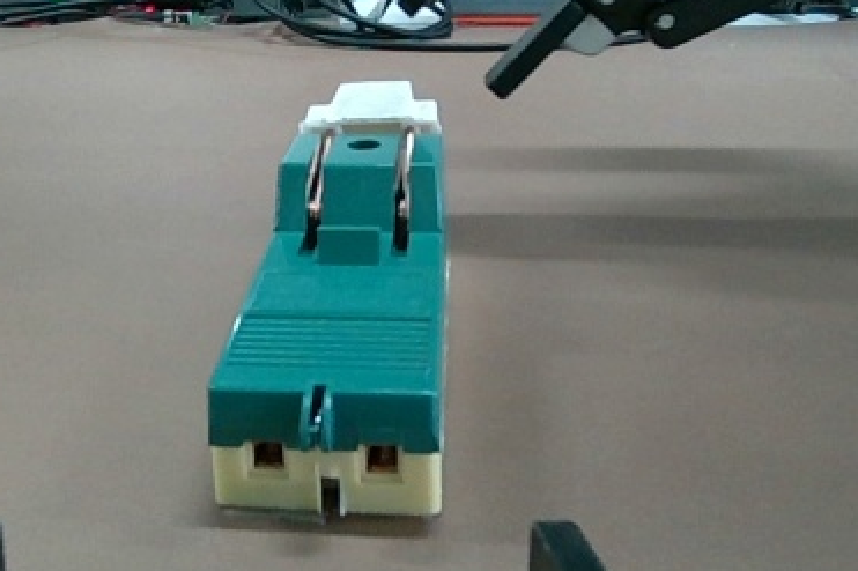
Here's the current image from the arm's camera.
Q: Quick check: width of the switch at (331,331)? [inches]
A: ~1.7 in
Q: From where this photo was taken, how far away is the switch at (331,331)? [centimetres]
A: ~18.2 cm
